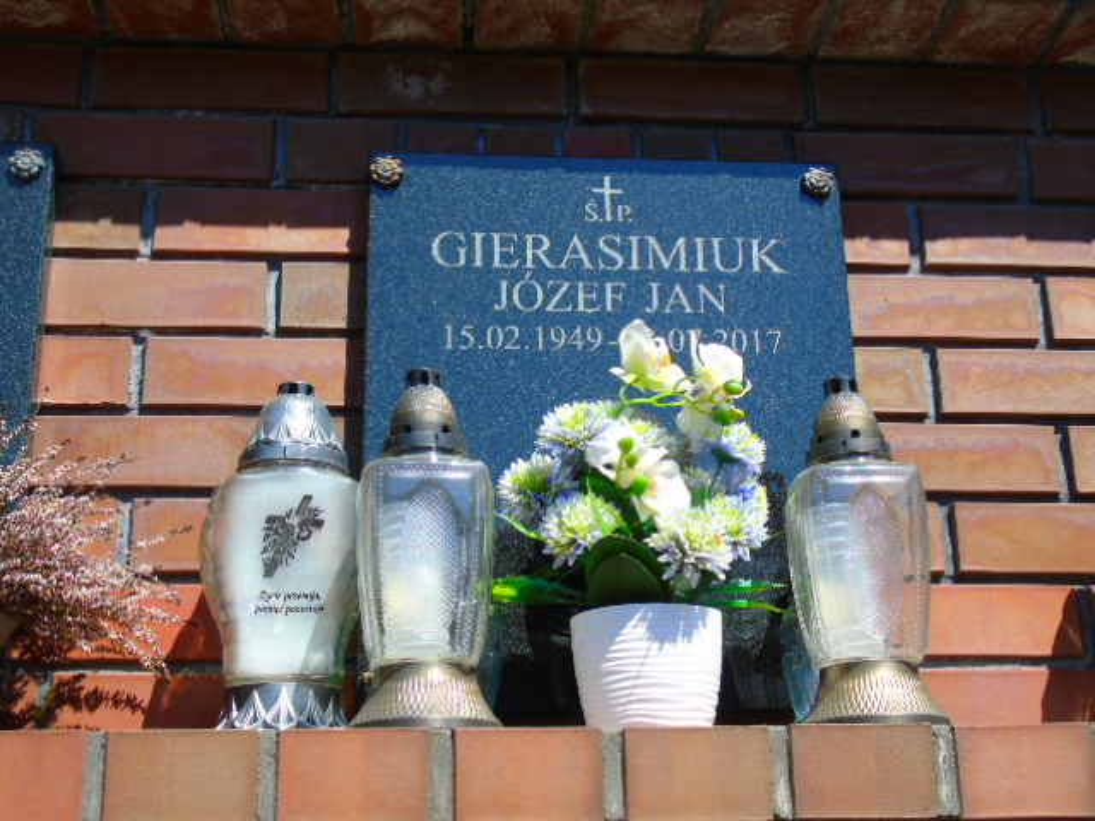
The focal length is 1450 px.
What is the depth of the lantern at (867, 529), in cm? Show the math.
Endpoints: (845, 377), (875, 724)
True size ≈ 30.1 cm
Size in pixels = √((875 − 845)² + (724 − 377)²) = 348 px
Depth = focal length × true size ÷ size in pixels = 1450 × 30.1 ÷ 348 = 125.4 cm
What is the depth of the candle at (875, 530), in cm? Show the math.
Endpoints: (845, 378), (876, 723)
True size ≈ 29.9 cm
Size in pixels = √((876 − 845)² + (723 − 378)²) = 346 px
Depth = focal length × true size ÷ size in pixels = 1450 × 29.9 ÷ 346 = 125.3 cm
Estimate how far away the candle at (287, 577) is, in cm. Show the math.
Endpoints: (283, 383), (289, 730)
True size ≈ 28.9 cm
Size in pixels = √((289 − 283)² + (730 − 383)²) = 347 px
Depth = focal length × true size ÷ size in pixels = 1450 × 28.9 ÷ 347 = 120.8 cm
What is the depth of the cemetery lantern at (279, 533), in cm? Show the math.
Endpoints: (283, 383), (289, 730)
True size ≈ 28.9 cm
Size in pixels = √((289 − 283)² + (730 − 383)²) = 347 px
Depth = focal length × true size ÷ size in pixels = 1450 × 28.9 ÷ 347 = 120.8 cm
